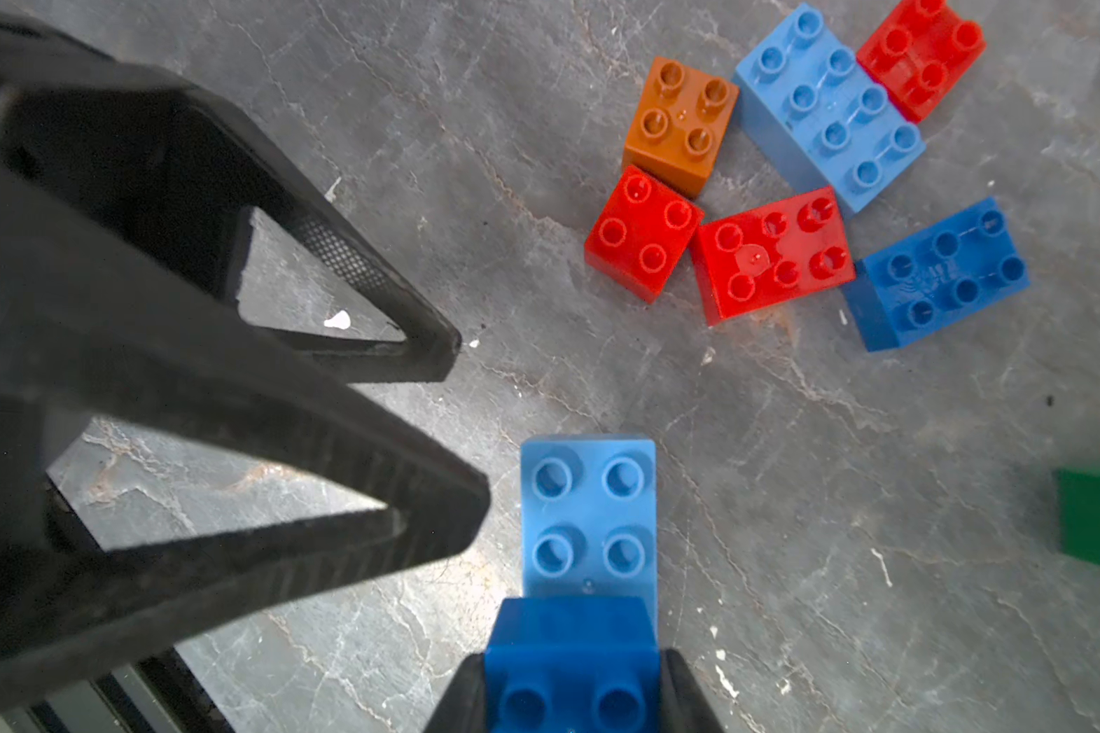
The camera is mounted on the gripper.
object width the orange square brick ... 3.1 cm
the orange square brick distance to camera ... 16.3 cm
